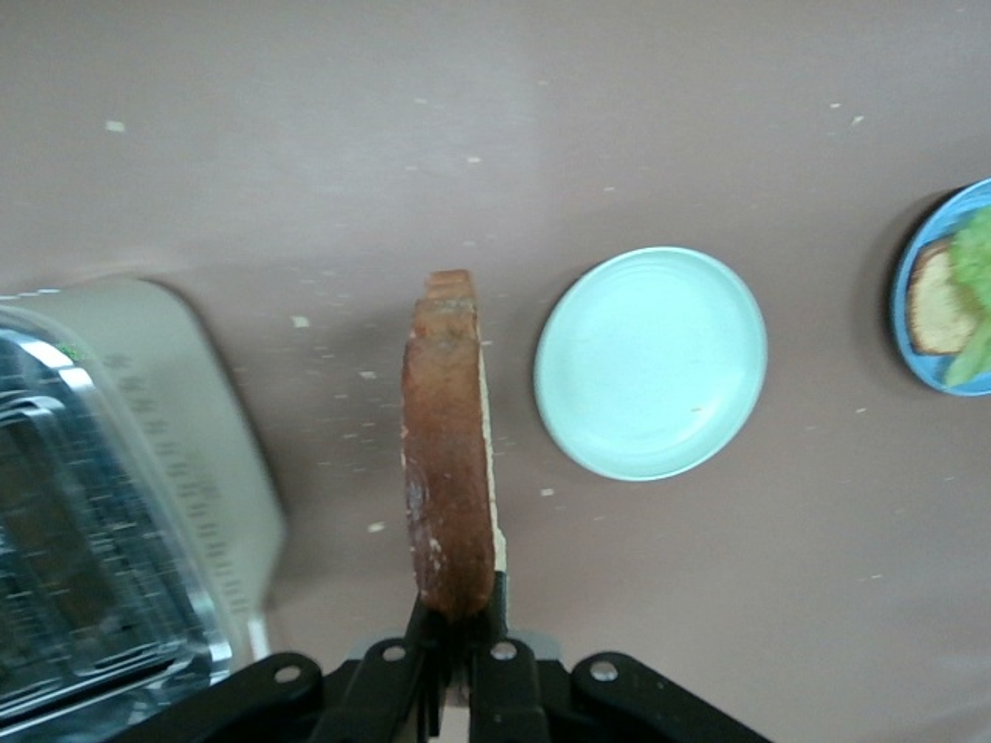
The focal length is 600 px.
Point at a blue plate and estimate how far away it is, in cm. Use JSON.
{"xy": [652, 352], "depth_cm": 51.3}
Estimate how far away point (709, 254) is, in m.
0.51
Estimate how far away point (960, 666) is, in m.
0.68
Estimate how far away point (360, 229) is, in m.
0.45
